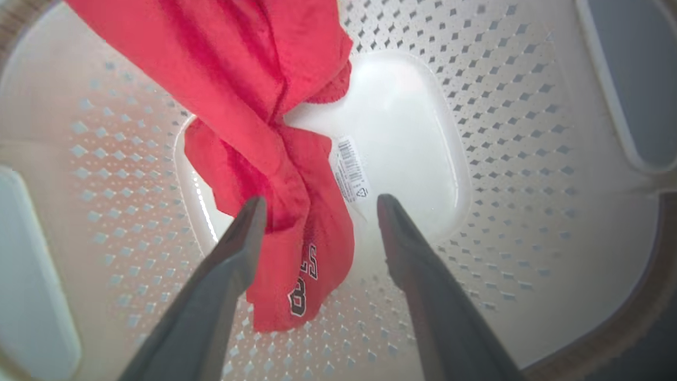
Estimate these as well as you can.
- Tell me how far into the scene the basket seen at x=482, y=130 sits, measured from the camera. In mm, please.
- Approx. 246 mm.
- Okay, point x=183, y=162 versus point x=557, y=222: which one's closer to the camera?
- Point x=557, y=222.
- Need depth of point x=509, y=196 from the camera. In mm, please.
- Approx. 232 mm.
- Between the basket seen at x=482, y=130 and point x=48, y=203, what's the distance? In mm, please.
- Approx. 292 mm.
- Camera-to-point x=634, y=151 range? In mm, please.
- Approx. 142 mm.
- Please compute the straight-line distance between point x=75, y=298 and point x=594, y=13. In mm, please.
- Approx. 291 mm.
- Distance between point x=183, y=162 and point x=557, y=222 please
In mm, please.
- Approx. 280 mm.
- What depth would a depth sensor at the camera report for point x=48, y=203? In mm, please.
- Approx. 130 mm.
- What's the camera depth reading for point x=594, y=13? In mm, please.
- Approx. 141 mm.
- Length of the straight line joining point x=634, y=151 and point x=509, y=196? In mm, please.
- Approx. 94 mm.
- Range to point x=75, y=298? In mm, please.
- Approx. 127 mm.
